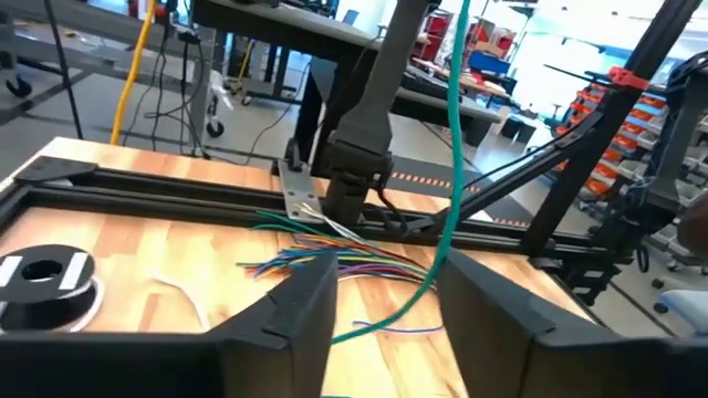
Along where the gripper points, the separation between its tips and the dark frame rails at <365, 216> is 41.3 cm.
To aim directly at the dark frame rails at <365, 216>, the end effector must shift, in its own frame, down.
